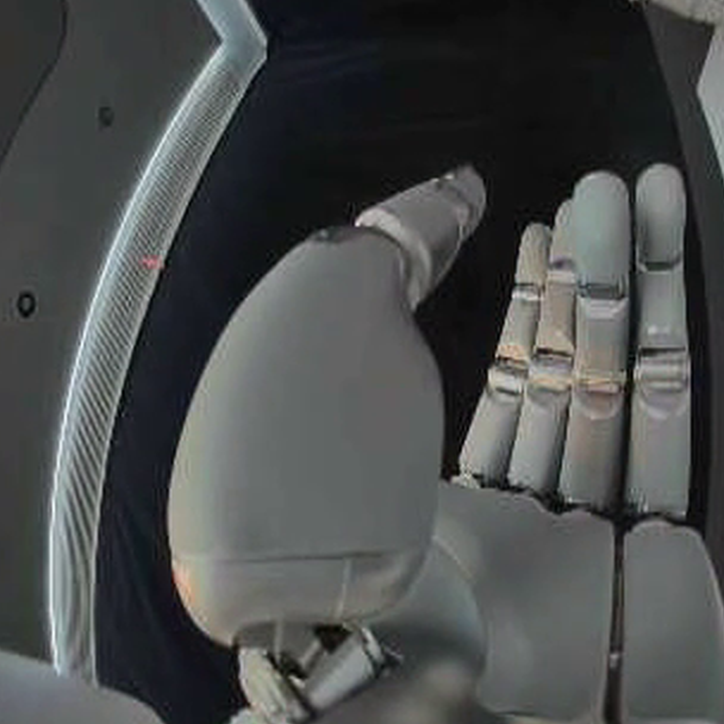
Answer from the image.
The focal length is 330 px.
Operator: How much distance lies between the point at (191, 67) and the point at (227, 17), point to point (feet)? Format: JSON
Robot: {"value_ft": 1}
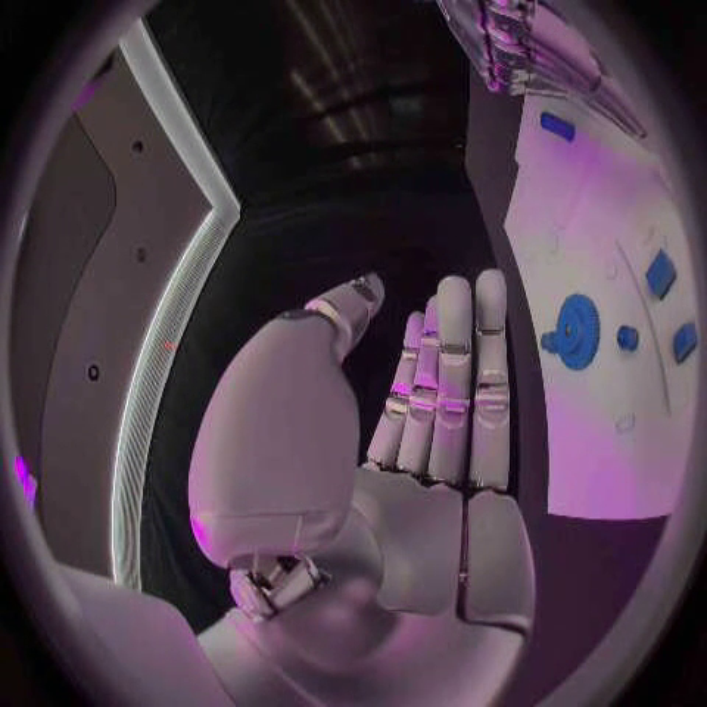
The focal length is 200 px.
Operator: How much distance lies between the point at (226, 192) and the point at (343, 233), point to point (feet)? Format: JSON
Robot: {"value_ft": 4}
